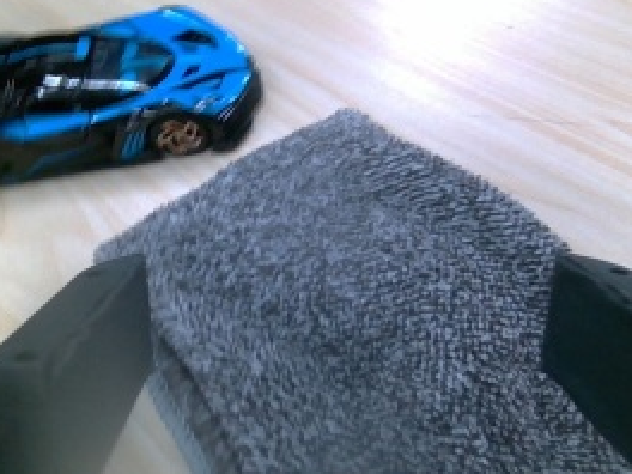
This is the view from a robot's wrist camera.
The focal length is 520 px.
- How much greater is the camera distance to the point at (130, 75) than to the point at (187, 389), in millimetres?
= 66
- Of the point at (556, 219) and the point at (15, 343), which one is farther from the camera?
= point at (556, 219)
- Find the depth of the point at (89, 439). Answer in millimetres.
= 72
